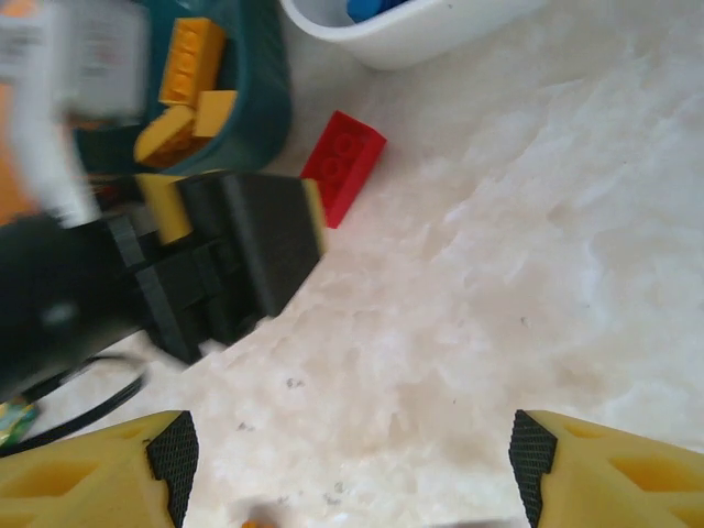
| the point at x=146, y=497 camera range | 7.3 centimeters |
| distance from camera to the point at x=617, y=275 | 20.7 centimeters |
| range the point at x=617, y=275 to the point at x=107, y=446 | 21.8 centimeters |
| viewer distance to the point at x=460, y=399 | 23.7 centimeters |
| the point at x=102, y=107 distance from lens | 14.5 centimeters |
